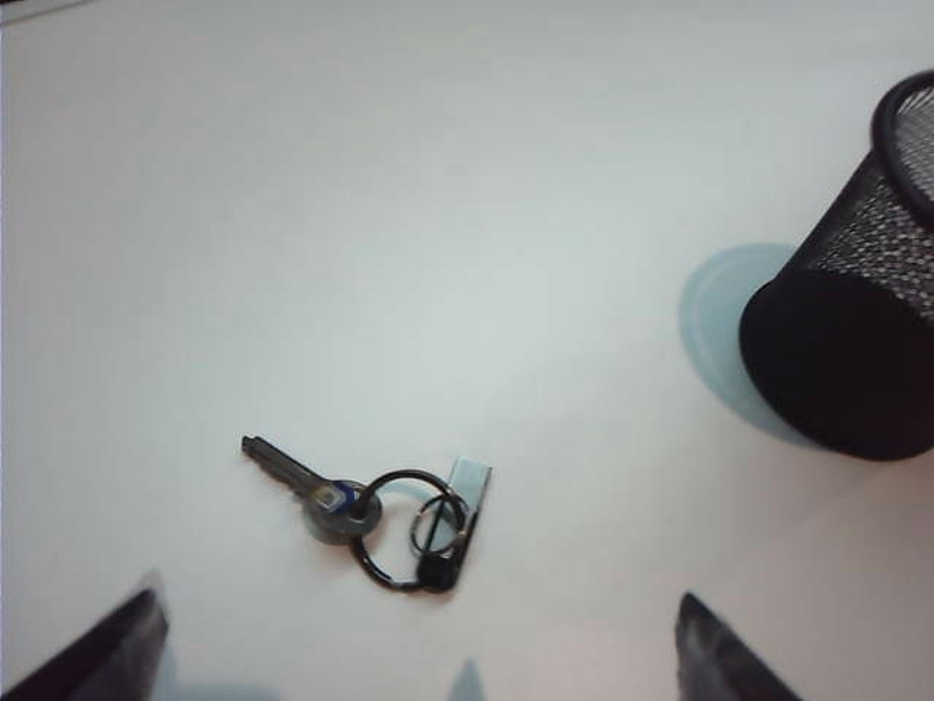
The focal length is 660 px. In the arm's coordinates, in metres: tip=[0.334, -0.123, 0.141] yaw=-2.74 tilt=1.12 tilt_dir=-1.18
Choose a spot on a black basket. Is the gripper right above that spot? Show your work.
Black basket: pixel (853, 316)
Going straight down, the gripper lands: below the picture
Offset right in the picture ≈ 0.126 m
Offset up in the picture ≈ 0.106 m
Picture right, in the arm's axes = (cos(yaw), sin(yaw)) = (cos(-2.74), sin(-2.74)) = (-0.920, -0.391)
Picture up, in the arm's axes = (-sin(yaw), cos(yaw)) = (0.391, -0.920)
Move = offset right × picture right + offset up × picture up = 0.126 × (-0.920, -0.391) + 0.106 × (0.391, -0.920) = (-0.074, -0.147) m
New position = tip + move = (0.334, -0.123) + (-0.074, -0.147) = (0.260, -0.270) m
Distance to move = √((-0.074)² + (-0.147)²) = 0.165 m
Lined up (within 0.02 m)? 0.165 ≥ 0.02, so no
